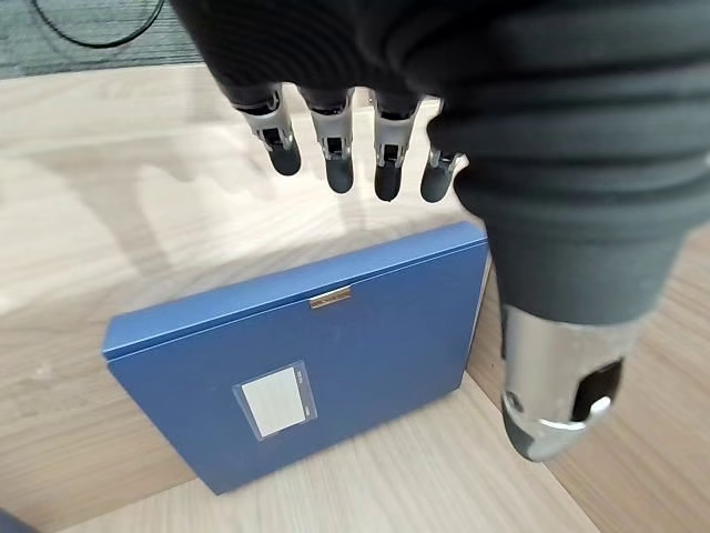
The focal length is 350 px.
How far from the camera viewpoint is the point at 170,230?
0.243 metres

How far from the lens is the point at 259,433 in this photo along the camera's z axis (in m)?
0.330

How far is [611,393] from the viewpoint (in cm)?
6.9

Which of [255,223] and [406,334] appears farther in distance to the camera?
[406,334]

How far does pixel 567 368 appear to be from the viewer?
0.212ft

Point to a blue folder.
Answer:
(310, 378)

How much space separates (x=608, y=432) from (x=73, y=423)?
18.48 inches

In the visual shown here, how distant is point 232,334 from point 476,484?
0.296 m

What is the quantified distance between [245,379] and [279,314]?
0.217 ft

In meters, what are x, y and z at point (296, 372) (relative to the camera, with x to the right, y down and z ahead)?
(-0.057, 0.076, 0.302)

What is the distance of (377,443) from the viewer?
0.402 m

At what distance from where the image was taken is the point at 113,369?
0.745ft

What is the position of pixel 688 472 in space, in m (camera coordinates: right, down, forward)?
(0.241, 0.139, 0.256)

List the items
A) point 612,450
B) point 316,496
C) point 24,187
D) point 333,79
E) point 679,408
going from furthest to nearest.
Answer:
point 316,496 → point 612,450 → point 679,408 → point 24,187 → point 333,79

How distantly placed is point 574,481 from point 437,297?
242 mm

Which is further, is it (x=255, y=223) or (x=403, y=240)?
(x=403, y=240)

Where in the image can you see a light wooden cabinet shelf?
(101,222)

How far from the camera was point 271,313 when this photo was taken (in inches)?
10.05

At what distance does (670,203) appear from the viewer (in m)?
0.046
